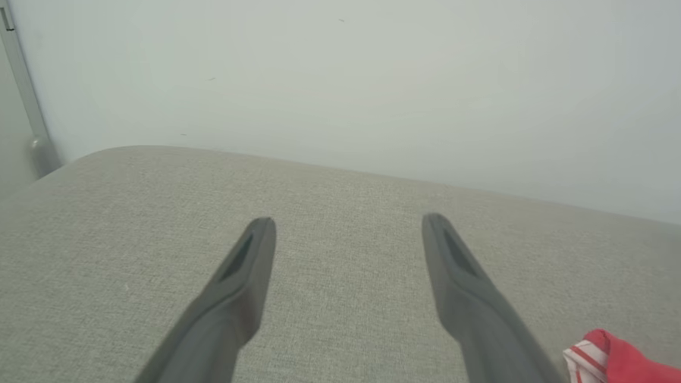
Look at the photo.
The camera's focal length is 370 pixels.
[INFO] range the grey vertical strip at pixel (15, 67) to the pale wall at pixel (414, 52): 27.8 inches
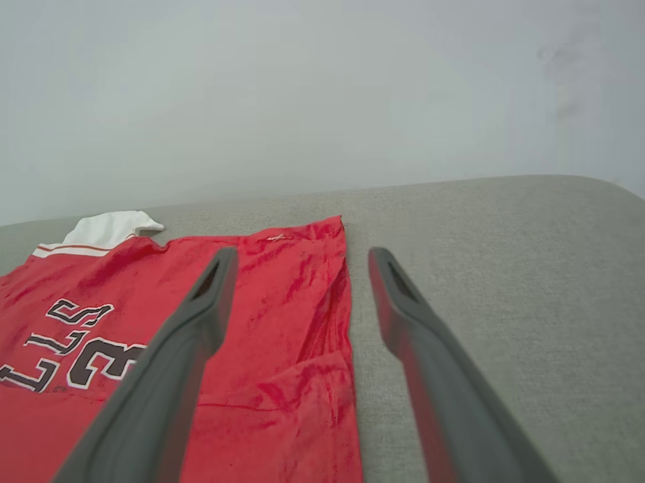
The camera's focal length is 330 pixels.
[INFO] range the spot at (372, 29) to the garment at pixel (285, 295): 17.4 inches
